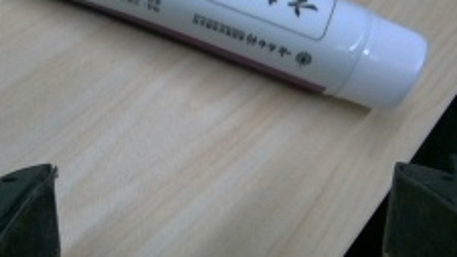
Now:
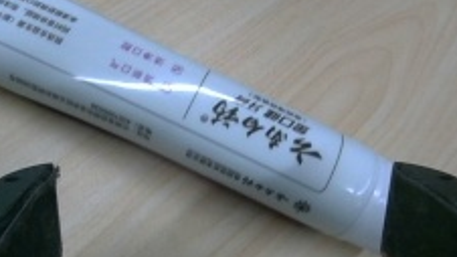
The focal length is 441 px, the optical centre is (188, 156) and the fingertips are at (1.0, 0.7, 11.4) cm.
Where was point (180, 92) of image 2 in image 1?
out of view
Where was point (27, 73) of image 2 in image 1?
out of view
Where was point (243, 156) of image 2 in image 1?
[246, 14]
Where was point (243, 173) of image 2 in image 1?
[247, 30]
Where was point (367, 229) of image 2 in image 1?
[366, 77]
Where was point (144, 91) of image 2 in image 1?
out of view
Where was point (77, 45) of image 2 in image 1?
out of view
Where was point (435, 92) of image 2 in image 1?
out of view
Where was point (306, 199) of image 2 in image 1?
[306, 49]
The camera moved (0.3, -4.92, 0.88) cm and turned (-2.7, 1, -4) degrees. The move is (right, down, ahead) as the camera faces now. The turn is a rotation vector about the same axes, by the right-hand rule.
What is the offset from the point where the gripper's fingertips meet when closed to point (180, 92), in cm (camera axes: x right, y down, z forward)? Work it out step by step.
Match in image 1: out of view, so can't triangulate
Depth: about 12.7 cm
Right of the camera = (x - centre x) * depth / focal length = (180 - 188) * 12.7 / 441 = -0.2 cm
Down from the camera = (y - centre y) * depth / focal length = (92 - 156) * 12.7 / 441 = -1.8 cm
From the fingertips = (right, down, depth) - fingertips = (-0.2, -1.8, 12.7) - (1.0, 0.7, 11.4) = (-1.2, -2.5, 1.3) cm
Between the fingers? no
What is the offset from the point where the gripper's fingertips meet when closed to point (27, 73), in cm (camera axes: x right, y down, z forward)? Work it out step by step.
Match in image 1: out of view, so can't triangulate
Depth: about 13.0 cm
Right of the camera = (x - centre x) * depth / focal length = (27 - 188) * 13.0 / 441 = -4.7 cm
Down from the camera = (y - centre y) * depth / focal length = (73 - 156) * 13.0 / 441 = -2.4 cm
From the fingertips = (right, down, depth) - fingertips = (-4.7, -2.4, 13.0) - (1.0, 0.7, 11.4) = (-5.7, -3.1, 1.6) cm
Between the fingers? no
